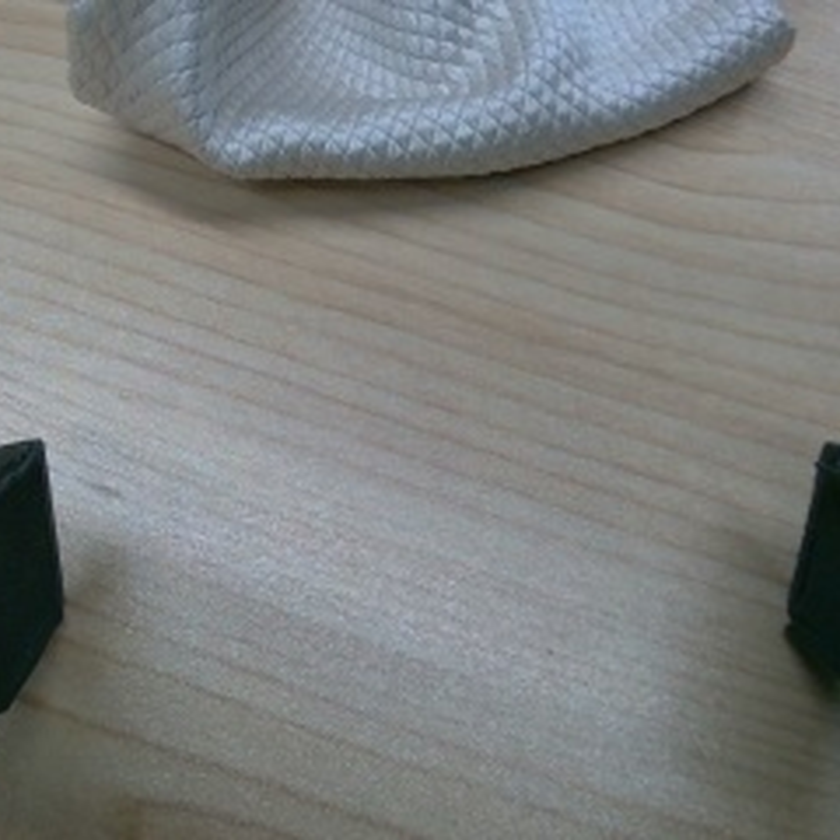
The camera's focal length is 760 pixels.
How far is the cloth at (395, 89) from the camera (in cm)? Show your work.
Real span ≈ 11.1 cm
Edges: (75, 89), (736, 89)
Apparent span = 736 − 75 = 661 px
Depth = focal length × real span ÷ apparent span = 760 × 11.1 ÷ 661 = 12.8 cm
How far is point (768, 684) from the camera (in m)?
0.09
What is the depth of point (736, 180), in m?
0.13
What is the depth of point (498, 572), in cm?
9.6
